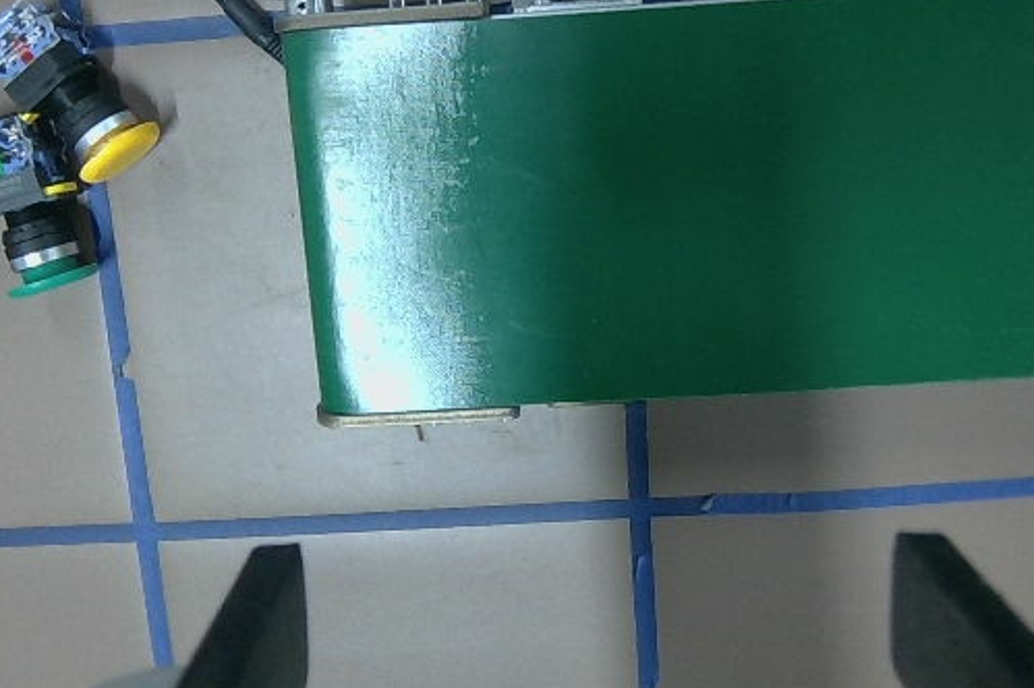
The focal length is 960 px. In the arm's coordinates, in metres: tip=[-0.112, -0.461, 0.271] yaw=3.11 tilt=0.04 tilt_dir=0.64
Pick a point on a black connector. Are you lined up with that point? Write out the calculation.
Black connector: at (235, 3)
Where the gripper would land: (567, 290)
Gap right in the image ≈ -0.142 m
Gap up in the image ≈ 0.118 m
Image right, in the arm's axes = (cos(yaw), sin(yaw)) = (cos(3.11), sin(3.11)) = (-1.000, 0.032)
Image up, in the arm's axes = (-sin(yaw), cos(yaw)) = (-0.032, -1.000)
Move = gap right * image right + gap up * image up = -0.142 * (-1.000, 0.032) + 0.118 * (-0.032, -1.000) = (0.138, -0.123) m
Goal = tip + move = (-0.112, -0.461) + (0.138, -0.123) = (0.026, -0.584) m
Distance to move = sqrt(0.138^2 + (-0.123)^2) = 0.185 m
Lined up (within 0.02 m)? 0.185 >= 0.02, so no
